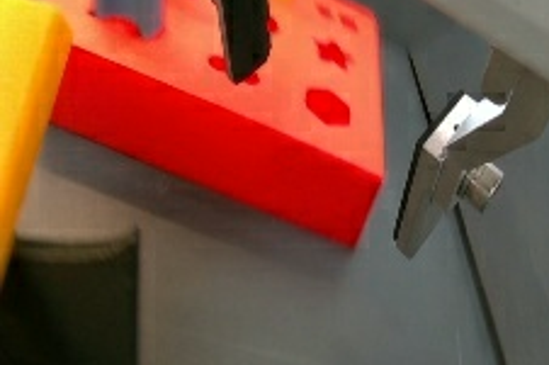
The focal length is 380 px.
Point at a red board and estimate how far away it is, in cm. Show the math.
Pixel: (302, 142)
Endpoints: (55, 2), (383, 136)
Apparent span = sqrt((383 - 55)**2 + (136 - 2)**2) = 354 px
Physical span ~ 22.1 cm
Distance from the camera = focal length * physical span / apparent span = 380 * 22.1 / 354 = 23.7 cm
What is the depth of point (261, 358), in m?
0.20
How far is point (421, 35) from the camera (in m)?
0.51
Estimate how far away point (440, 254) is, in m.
0.29
